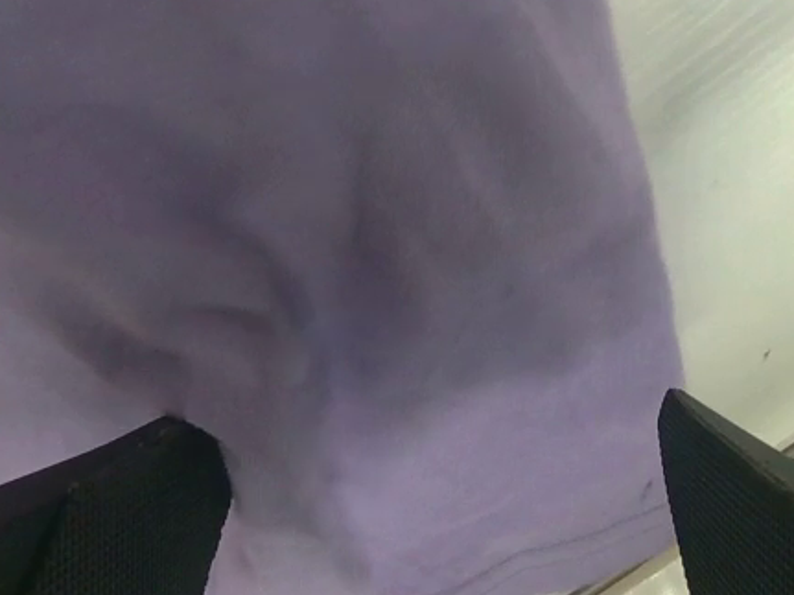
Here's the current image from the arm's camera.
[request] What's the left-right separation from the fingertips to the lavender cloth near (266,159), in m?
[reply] left 0.030 metres
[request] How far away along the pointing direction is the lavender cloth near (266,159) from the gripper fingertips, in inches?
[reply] 0.6 inches
